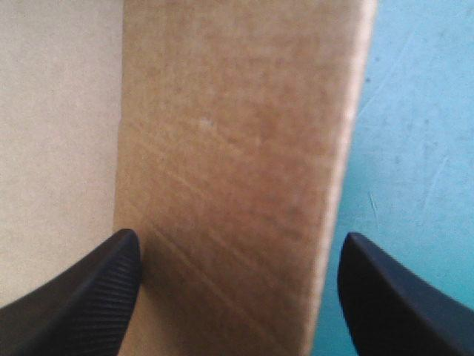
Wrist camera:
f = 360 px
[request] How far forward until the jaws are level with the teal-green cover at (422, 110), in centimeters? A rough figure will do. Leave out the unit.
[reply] 5
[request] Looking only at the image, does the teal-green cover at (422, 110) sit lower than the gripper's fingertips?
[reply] no
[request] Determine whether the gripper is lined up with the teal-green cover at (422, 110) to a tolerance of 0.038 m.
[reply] no
